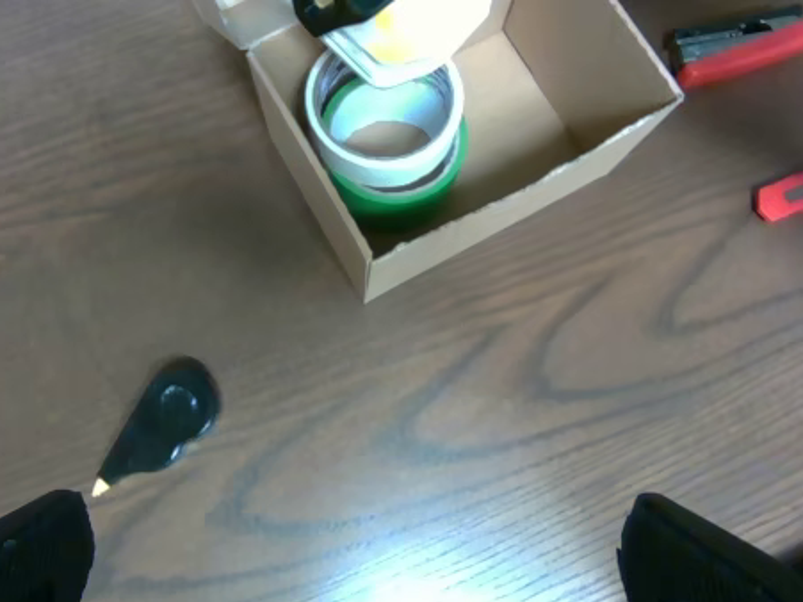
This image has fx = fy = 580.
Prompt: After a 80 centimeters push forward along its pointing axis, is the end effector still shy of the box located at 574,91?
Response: No

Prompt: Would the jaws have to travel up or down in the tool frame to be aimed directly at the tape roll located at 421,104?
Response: Up

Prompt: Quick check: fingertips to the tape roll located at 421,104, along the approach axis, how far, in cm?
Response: 32 centimeters

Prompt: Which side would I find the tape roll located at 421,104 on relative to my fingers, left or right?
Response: Right

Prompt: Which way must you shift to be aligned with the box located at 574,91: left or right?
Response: Right

